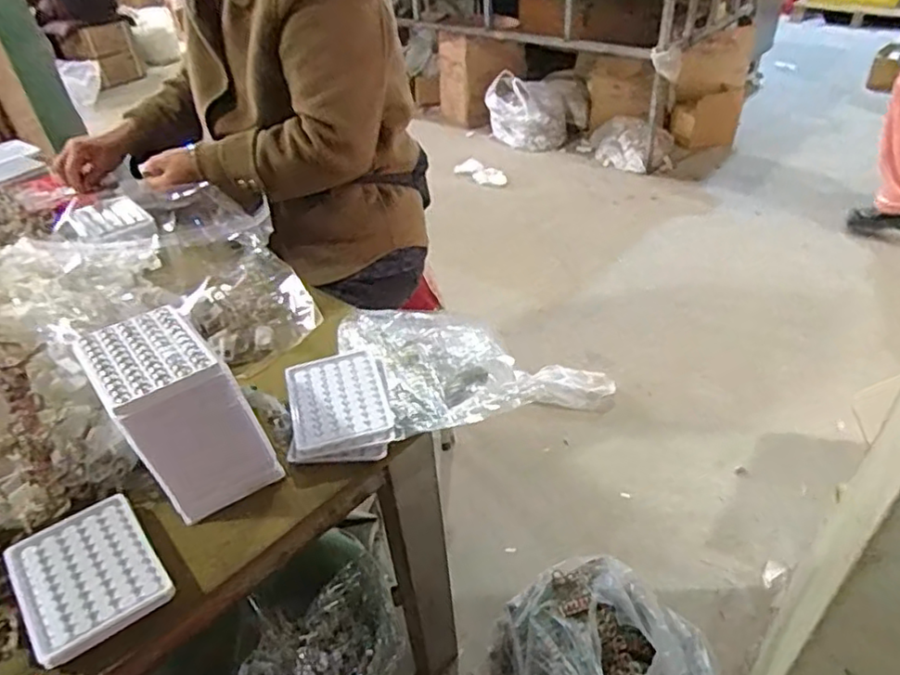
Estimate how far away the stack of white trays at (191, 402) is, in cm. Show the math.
Edge pixels: (125, 318), (233, 505)
Real size ≈ 19.1 cm
Size in pixels = √((233 - 125)² + (505 - 318)²) = 216 px
Focal length ≈ 630 px
Depth = focal length · real size / size in pixels = 630 · 19.1 / 216 = 55.7 cm
